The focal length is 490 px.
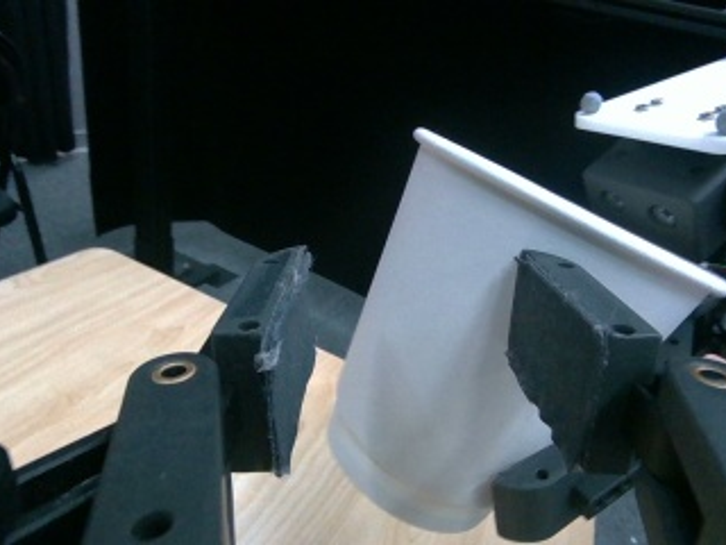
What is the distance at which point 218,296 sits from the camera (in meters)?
1.567

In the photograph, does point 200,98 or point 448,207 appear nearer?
point 448,207

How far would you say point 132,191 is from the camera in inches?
55.20

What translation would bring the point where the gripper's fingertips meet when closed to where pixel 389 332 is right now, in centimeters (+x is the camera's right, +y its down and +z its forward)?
(-0.3, 0.9, 2.4)

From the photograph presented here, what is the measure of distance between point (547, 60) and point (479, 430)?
0.992m

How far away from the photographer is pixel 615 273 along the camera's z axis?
112mm

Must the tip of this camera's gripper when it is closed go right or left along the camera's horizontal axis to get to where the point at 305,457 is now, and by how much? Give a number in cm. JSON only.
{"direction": "left", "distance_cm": 5.7}

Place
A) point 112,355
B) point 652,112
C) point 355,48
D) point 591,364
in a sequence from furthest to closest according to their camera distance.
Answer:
point 355,48
point 112,355
point 652,112
point 591,364

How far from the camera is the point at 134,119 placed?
1.248 m

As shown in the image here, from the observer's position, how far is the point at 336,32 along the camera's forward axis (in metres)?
1.130

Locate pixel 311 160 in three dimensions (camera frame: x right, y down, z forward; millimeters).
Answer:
(-134, -295, 1296)

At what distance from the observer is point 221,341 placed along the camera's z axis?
7.2cm

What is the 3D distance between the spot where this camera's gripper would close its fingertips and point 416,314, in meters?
0.018

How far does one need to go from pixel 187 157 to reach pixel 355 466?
143.5 centimetres

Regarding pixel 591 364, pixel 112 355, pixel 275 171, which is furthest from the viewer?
pixel 275 171

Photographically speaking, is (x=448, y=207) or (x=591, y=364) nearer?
(x=591, y=364)

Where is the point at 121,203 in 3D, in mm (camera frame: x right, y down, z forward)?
(-690, -198, 1409)

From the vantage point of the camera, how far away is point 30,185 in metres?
2.004

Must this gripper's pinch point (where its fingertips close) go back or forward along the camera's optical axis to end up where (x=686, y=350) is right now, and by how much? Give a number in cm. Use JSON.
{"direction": "forward", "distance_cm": 3.8}

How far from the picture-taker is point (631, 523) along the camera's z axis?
1215 millimetres

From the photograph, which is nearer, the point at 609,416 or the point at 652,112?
the point at 609,416

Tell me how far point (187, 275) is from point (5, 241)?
1.887ft

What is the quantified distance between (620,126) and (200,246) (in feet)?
5.487

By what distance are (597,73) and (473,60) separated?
0.244 meters

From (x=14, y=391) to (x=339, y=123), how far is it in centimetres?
96.9

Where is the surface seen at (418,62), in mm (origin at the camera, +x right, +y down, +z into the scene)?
(121, -457, 1069)

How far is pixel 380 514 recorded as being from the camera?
0.364 metres
